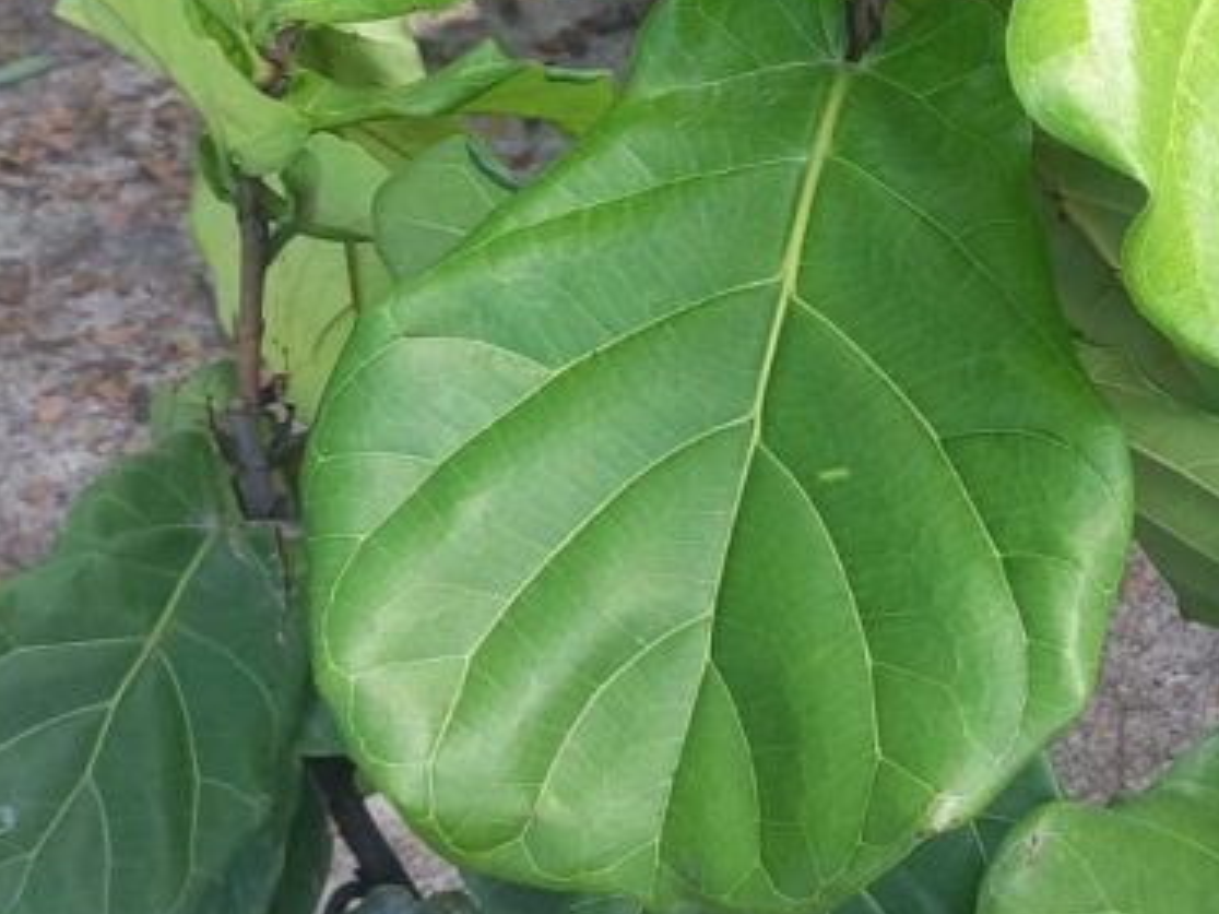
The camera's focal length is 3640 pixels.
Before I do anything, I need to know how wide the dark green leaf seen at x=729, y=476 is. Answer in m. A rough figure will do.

roughly 0.22 meters

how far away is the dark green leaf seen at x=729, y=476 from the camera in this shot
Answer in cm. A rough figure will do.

I'd estimate 101 centimeters.

